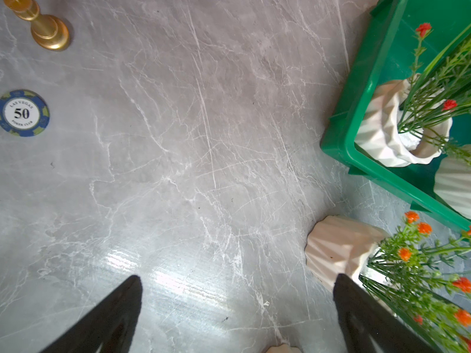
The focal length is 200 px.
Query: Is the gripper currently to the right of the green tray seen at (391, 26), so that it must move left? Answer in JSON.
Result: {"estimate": false}
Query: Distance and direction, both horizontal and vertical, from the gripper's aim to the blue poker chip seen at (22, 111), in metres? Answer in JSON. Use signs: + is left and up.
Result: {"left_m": 0.203, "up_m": 0.054}
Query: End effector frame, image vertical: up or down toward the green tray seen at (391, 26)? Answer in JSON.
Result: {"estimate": "up"}
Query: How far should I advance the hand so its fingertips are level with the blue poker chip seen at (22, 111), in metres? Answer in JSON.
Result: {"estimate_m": 0.127}
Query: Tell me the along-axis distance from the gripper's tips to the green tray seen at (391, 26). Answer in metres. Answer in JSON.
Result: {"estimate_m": 0.195}
